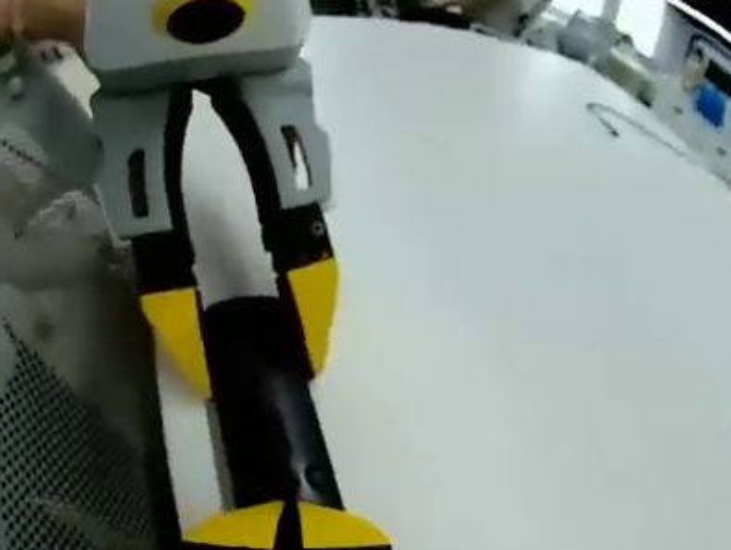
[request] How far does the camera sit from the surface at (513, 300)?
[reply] About 0.220 metres.
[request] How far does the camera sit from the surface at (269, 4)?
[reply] About 0.088 metres.
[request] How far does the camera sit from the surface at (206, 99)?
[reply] About 0.335 metres.
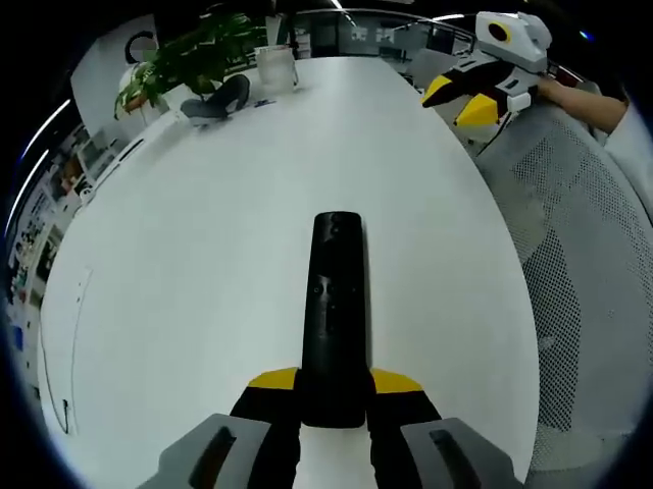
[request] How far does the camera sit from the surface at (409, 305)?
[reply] About 0.144 metres.
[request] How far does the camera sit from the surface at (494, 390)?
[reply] About 0.106 metres.
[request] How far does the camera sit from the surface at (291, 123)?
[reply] About 0.285 metres.
